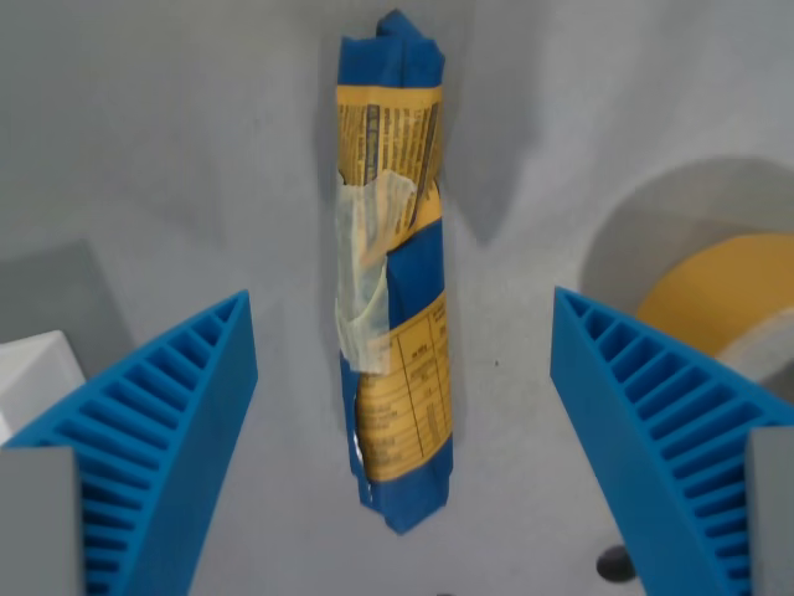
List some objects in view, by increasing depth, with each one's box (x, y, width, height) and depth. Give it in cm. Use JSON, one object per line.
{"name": "yellow tape roll", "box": [638, 233, 156, 123], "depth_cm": 21.5}
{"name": "blue and yellow wrapper", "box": [337, 12, 116, 522], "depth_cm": 22.6}
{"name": "black round object", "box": [597, 545, 39, 39], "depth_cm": 28.8}

